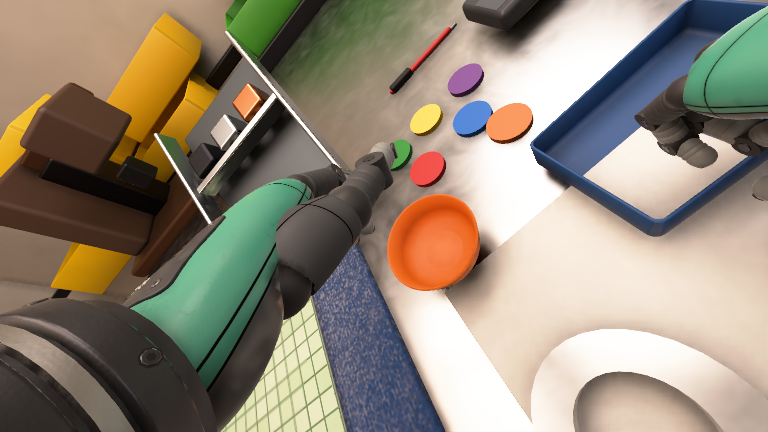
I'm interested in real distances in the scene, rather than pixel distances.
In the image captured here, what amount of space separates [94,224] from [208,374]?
4.046ft

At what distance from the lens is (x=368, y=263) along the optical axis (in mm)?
404

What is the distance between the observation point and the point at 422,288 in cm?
28.6

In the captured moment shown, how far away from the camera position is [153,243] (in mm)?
975

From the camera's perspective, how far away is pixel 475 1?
1.362ft

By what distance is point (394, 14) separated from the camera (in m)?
0.65

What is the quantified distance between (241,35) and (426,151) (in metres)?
0.98

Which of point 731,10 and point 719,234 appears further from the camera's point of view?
point 731,10

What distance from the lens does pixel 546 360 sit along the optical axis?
21.9 centimetres

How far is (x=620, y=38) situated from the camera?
30.8 cm

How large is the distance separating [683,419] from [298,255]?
0.880 ft

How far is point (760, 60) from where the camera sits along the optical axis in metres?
0.11

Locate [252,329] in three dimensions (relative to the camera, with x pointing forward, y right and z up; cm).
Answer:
(7.4, -3.5, -3.0)

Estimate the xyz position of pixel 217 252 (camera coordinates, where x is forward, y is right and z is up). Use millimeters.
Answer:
(83, -49, -11)

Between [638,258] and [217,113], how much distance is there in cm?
59.7

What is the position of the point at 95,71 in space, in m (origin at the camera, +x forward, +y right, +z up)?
(1.288, -1.326, 0.664)

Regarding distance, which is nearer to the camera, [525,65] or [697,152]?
[697,152]

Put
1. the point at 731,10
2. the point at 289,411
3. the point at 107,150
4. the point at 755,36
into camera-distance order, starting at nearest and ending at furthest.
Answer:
1. the point at 755,36
2. the point at 731,10
3. the point at 289,411
4. the point at 107,150

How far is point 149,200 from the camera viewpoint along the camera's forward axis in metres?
1.06

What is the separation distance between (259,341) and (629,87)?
38.1cm

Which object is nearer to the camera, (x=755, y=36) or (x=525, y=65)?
(x=755, y=36)

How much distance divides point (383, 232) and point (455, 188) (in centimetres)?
12.0

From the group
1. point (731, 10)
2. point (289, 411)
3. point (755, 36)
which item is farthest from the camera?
point (289, 411)
